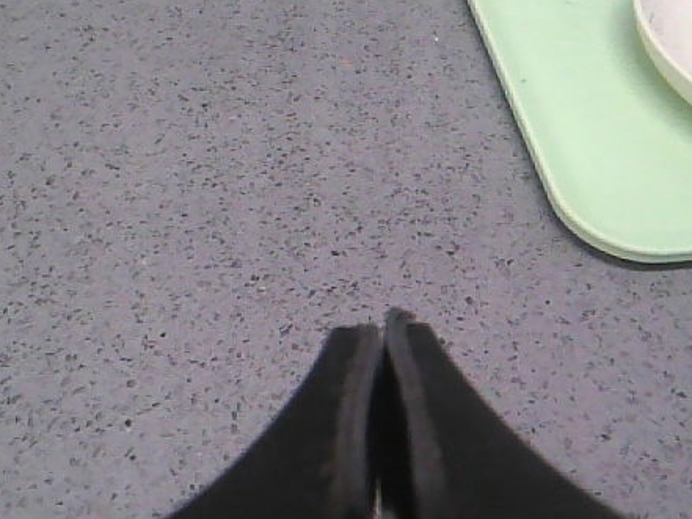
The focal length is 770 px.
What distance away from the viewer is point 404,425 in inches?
3.58

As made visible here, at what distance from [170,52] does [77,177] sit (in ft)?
0.288

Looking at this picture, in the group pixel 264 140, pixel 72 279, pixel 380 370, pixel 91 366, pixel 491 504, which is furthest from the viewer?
pixel 264 140

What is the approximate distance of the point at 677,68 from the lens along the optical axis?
0.327m

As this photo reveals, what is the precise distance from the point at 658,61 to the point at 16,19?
1.000 feet

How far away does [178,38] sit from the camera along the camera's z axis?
37.1 centimetres

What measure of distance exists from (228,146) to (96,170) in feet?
0.174

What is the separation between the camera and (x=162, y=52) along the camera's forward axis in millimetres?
363

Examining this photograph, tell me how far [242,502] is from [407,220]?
236 millimetres

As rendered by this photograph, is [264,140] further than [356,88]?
No

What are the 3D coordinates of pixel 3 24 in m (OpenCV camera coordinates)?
(-0.163, -0.113, 0.370)

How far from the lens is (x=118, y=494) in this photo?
232mm

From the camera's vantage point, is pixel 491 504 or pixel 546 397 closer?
pixel 491 504

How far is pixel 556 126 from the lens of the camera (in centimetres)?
34.1

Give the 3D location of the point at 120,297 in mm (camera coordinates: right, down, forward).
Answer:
(-79, 13, 276)

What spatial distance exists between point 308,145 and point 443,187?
6.1 centimetres

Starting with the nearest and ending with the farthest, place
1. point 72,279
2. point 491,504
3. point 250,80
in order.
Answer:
point 491,504, point 72,279, point 250,80

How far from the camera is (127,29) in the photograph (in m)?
0.373

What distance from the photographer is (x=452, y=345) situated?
0.270 m

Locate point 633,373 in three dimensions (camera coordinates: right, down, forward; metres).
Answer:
(0.099, 0.039, 0.267)

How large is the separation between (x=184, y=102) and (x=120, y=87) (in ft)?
0.100

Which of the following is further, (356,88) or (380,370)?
(356,88)

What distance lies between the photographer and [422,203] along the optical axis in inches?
12.23
